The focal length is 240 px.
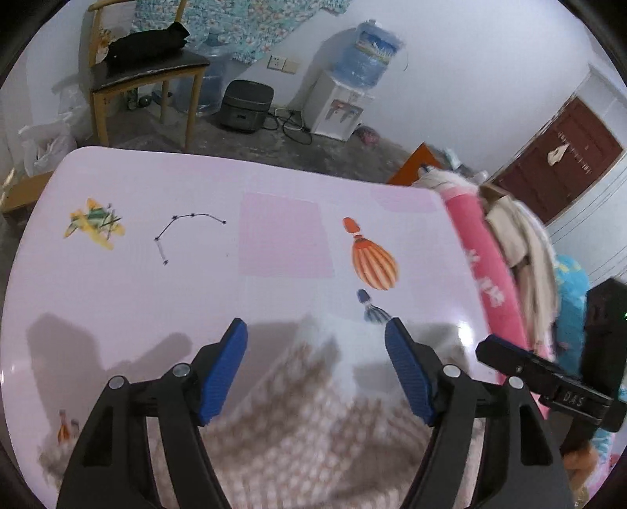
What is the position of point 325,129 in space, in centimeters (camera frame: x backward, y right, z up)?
(-122.2, 6.0, 77.8)

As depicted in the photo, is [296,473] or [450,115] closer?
[296,473]

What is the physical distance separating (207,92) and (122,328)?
1228 millimetres

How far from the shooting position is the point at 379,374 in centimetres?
19.8

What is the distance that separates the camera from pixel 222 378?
0.078 meters

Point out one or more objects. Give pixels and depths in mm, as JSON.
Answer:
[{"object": "table", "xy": [196, 188], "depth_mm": 216}, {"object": "checked garment", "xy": [306, 423], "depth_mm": 150}]

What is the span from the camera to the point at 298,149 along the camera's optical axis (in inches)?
43.74

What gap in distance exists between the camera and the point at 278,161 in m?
1.012

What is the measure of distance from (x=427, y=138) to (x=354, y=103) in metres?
0.742

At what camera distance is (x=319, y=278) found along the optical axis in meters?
0.227

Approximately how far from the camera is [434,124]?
1.355m

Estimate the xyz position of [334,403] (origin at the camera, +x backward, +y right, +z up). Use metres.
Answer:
(-0.169, 0.015, -0.109)

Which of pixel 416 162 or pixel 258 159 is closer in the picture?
pixel 416 162

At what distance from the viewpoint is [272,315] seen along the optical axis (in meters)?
0.191

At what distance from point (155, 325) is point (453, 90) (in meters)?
1.834

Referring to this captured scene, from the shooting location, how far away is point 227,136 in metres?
0.956

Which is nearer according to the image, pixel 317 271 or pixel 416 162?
pixel 317 271

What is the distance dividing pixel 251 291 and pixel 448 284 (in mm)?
246
